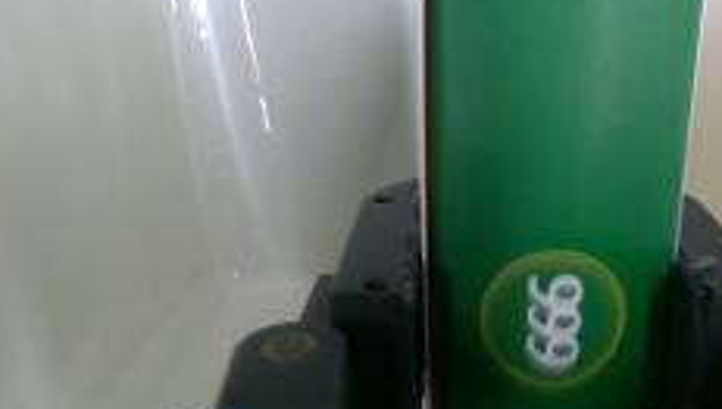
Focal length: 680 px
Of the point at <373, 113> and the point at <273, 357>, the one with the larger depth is the point at <373, 113>.
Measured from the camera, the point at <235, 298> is 0.226 metres away.
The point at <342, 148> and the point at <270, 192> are 0.026 metres apart.
